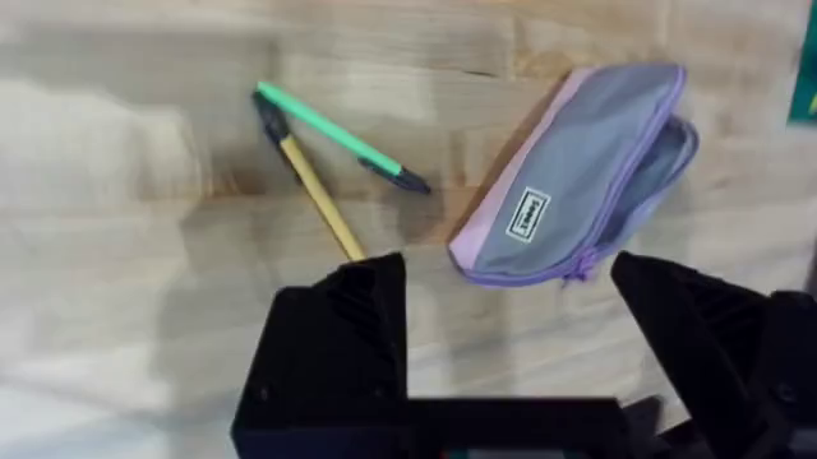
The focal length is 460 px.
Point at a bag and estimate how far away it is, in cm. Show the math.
Location: (573, 179)
Edge pixels: (509, 286), (669, 63)
Span in pixels = √((669 - 509)² + (286 - 63)²) = 274 px
True span ≈ 21.5 cm
Distance from the camera = focal length × true span / span in pixels = 460 × 21.5 / 274 = 36.1 cm
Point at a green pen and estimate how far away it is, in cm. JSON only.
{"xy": [326, 128], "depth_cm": 31.2}
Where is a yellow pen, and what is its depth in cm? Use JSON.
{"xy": [319, 198], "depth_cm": 32.3}
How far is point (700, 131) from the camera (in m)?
0.543
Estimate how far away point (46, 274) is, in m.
0.259
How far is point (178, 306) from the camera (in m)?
0.296
